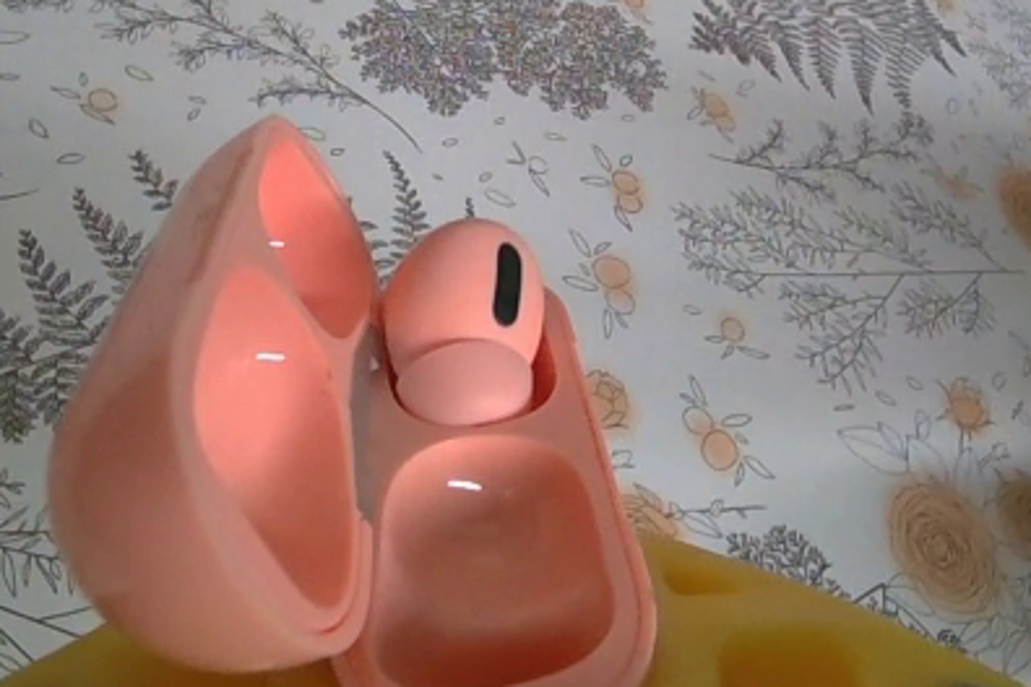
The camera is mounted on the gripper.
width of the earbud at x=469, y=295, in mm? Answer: 14 mm wide.
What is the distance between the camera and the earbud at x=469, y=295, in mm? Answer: That's 89 mm.
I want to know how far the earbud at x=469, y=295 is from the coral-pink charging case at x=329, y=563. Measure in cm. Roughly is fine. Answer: Close to 3 cm.
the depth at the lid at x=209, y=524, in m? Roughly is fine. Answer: It's roughly 0.05 m from the lens.
